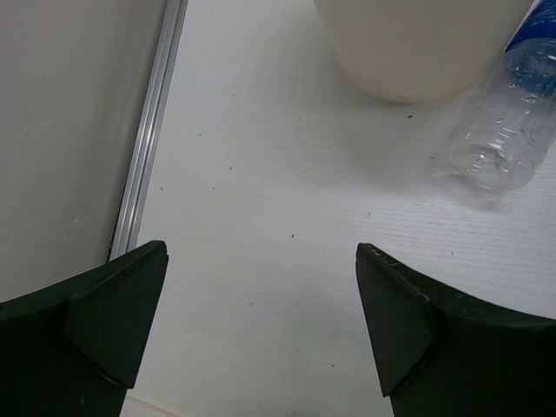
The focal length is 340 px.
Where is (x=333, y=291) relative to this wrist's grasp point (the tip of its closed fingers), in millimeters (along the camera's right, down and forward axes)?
(62, 56, 164)

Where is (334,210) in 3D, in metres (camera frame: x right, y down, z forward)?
(0.060, -0.001, 0.326)

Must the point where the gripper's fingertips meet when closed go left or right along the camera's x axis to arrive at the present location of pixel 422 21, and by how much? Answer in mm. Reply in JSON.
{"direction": "right", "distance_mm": 97}

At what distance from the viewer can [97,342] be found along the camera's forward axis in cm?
9.5

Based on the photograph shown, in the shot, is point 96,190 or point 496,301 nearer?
point 496,301

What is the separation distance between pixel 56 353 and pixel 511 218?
316 millimetres

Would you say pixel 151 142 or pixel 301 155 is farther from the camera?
pixel 151 142

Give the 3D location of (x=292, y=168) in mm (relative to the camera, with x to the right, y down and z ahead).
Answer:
(21, -44, 347)

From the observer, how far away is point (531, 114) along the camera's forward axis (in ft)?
0.926

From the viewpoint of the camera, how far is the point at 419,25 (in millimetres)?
209

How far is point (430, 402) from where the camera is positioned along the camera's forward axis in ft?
0.260

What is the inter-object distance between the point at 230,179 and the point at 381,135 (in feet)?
0.525

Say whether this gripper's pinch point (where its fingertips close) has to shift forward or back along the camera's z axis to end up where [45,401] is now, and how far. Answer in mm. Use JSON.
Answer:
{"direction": "back", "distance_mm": 73}

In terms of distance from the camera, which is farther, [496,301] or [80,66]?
[80,66]

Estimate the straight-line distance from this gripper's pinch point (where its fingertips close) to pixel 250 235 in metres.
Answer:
0.202

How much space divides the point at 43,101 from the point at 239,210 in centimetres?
23.4

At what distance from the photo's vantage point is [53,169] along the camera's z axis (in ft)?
1.229

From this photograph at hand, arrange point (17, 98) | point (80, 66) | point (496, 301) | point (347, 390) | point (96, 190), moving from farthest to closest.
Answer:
point (96, 190)
point (80, 66)
point (17, 98)
point (347, 390)
point (496, 301)

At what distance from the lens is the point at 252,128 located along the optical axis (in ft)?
1.213

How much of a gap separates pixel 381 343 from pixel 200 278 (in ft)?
0.903

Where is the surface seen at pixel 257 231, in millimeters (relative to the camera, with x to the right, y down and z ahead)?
(-14, 20, 348)

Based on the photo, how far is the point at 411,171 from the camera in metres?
0.308

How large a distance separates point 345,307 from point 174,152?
0.256m

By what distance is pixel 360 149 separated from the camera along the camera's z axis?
1.071 ft

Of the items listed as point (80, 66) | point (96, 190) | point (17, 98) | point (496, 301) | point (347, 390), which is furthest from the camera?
point (96, 190)

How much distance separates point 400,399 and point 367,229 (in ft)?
0.738

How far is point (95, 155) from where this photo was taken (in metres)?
0.425
